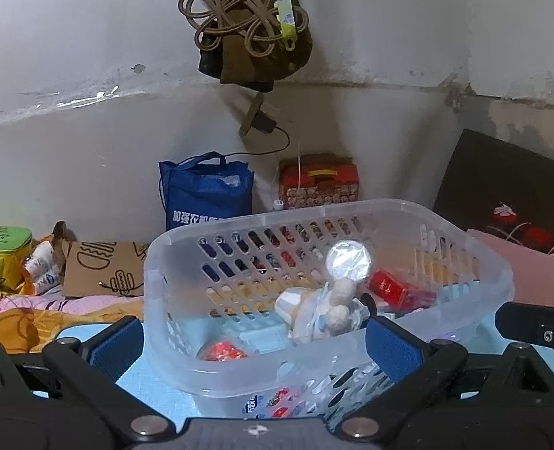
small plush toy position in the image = (337, 305)
